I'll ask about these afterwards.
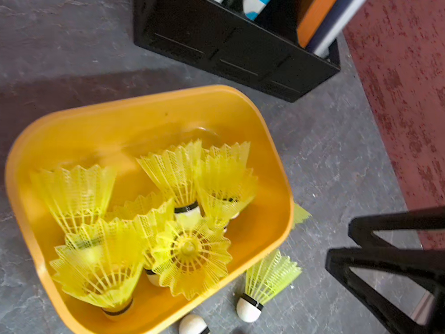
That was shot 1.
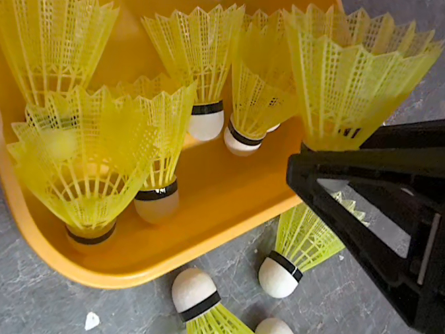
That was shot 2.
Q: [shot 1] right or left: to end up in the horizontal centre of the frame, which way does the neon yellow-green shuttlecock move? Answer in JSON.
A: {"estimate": "right"}
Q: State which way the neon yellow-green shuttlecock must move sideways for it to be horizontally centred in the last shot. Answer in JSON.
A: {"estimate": "left"}
